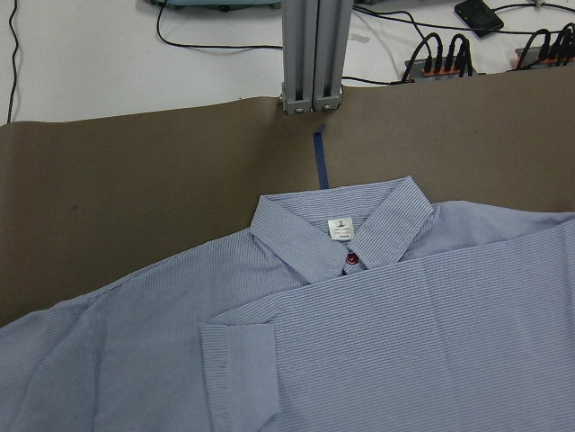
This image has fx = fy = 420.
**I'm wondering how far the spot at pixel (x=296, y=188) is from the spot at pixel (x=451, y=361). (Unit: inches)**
9 in

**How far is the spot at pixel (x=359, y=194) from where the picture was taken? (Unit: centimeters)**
45 cm

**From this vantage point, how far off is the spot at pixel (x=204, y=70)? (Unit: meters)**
0.66 m

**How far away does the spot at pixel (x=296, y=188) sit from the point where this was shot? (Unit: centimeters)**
46 cm

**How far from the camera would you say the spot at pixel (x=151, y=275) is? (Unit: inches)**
16 in

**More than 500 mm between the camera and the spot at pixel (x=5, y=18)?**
yep

